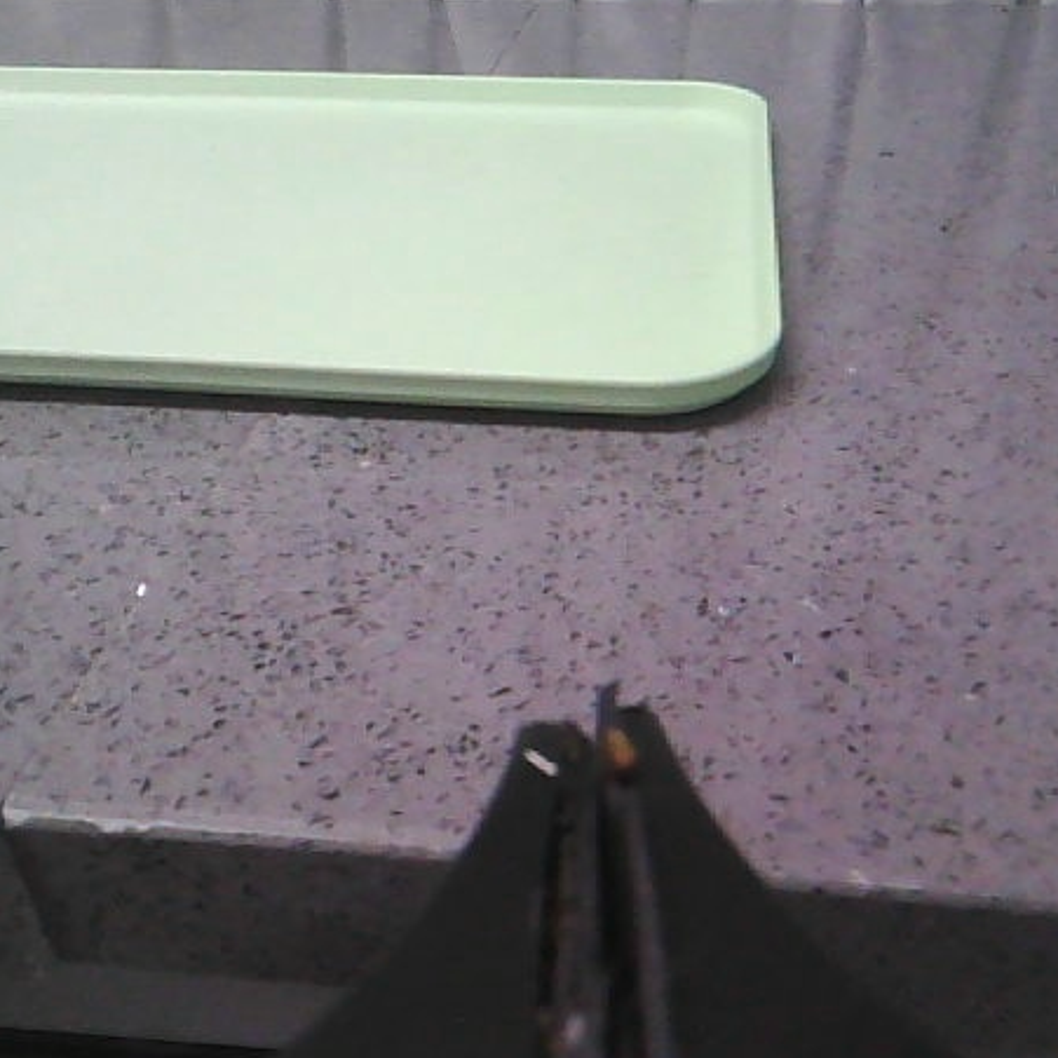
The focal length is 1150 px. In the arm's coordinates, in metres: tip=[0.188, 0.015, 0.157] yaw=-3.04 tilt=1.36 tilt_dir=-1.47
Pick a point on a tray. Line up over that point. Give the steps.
Tray: at (299, 224)
Where the gripper would land: below the picture
Offset right in the picture ~ -0.095 m
Offset up in the picture ~ 0.291 m
Picture right, in the arm's axes = (cos(yaw), sin(yaw)) = (cos(-3.04), sin(-3.04)) = (-0.995, -0.101)
Picture up, in the arm's axes = (-sin(yaw), cos(yaw)) = (0.101, -0.995)
Move = offset right * picture right + offset up * picture up = -0.095 * (-0.995, -0.101) + 0.291 * (0.101, -0.995) = (0.124, -0.280) m
New position = tip + move = (0.188, 0.015) + (0.124, -0.280) = (0.312, -0.265) m
Distance to move = sqrt(0.124**2 + (-0.280)**2) = 0.306 m
Lined up before the move (within 0.02 m)? 0.306 >= 0.02, so no
